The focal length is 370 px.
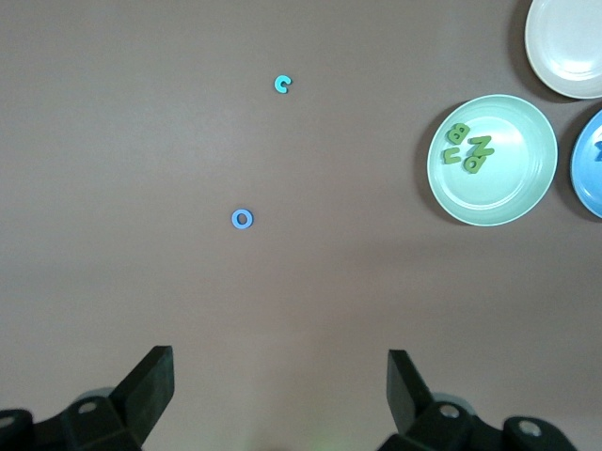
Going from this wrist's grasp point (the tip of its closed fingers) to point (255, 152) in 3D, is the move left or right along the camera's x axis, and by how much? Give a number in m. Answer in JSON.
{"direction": "left", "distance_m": 0.066}

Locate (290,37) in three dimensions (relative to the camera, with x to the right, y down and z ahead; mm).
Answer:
(-21, -288, 541)

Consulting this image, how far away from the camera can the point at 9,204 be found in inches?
23.38

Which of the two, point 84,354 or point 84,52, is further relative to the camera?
point 84,354

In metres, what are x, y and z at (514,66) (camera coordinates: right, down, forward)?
(0.318, -0.248, 0.547)

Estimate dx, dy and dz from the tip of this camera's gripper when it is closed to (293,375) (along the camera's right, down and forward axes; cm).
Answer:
(-0.9, 19.9, 48.7)

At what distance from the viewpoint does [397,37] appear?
54.0cm

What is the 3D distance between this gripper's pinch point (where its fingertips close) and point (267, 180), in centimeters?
44.5

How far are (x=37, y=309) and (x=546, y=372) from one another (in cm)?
90.7

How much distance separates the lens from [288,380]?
25.71 inches

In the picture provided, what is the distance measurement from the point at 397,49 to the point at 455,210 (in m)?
0.262

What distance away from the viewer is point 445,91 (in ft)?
1.820

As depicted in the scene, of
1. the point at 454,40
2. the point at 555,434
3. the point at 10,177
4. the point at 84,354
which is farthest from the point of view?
the point at 84,354

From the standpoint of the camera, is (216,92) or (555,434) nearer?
(555,434)

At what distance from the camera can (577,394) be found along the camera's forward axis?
2.144 feet

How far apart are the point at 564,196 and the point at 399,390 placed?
60.8cm

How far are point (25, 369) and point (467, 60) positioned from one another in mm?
912

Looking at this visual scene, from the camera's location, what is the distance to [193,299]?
62.4 cm

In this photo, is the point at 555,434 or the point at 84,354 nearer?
the point at 555,434

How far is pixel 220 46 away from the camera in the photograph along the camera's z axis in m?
0.545

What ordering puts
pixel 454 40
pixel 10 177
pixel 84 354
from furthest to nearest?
pixel 84 354
pixel 10 177
pixel 454 40

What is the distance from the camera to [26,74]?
21.84 inches

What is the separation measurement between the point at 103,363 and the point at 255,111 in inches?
20.35

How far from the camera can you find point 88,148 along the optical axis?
0.576 meters

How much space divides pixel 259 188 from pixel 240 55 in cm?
20.2

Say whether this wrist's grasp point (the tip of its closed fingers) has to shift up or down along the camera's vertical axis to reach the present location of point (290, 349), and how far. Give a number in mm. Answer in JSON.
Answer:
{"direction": "down", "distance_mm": 150}

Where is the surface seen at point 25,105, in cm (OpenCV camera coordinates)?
(-43.3, -19.3, 56.3)
